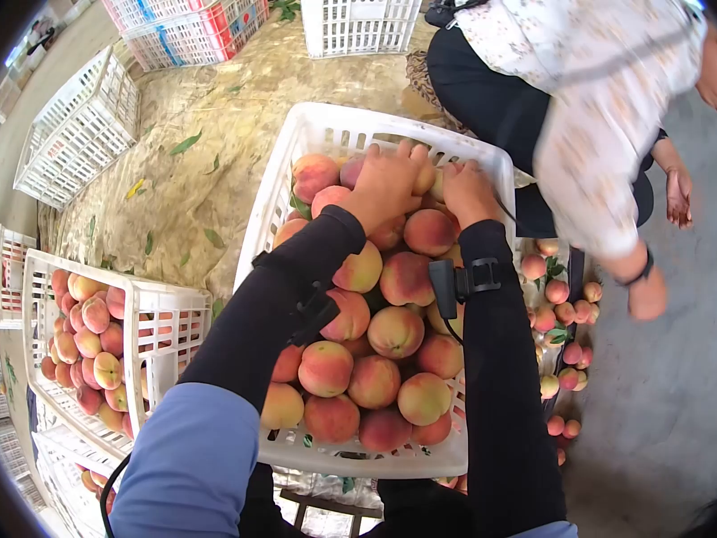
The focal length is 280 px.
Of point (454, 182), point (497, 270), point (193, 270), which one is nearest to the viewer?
point (497, 270)

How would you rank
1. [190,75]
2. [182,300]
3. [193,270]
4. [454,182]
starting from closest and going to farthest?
[454,182], [182,300], [193,270], [190,75]

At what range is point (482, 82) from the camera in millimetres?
356

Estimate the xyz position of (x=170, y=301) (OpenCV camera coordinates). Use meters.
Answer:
(-0.339, 0.060, 0.408)

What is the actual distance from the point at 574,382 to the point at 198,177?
1231 mm

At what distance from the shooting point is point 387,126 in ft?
1.176

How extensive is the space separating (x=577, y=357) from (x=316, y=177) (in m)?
0.852

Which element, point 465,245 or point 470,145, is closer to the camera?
point 465,245

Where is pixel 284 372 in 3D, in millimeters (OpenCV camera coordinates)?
(-100, 138, 340)

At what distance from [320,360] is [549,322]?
0.613m

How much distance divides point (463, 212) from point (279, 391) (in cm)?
32.8

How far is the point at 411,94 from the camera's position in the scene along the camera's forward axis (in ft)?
1.815

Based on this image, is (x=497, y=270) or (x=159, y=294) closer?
(x=497, y=270)

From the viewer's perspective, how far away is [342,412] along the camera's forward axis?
335mm

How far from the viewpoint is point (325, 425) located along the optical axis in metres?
0.324

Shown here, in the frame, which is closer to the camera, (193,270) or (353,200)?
(353,200)

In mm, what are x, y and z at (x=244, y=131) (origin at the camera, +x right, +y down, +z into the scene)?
(-324, -384, 656)

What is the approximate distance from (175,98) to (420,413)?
1.107 meters

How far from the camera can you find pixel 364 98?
2.234 ft

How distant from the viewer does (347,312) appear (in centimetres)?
35.9

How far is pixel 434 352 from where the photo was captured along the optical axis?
1.213 ft

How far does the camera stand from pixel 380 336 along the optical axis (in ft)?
1.163

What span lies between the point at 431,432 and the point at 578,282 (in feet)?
2.317
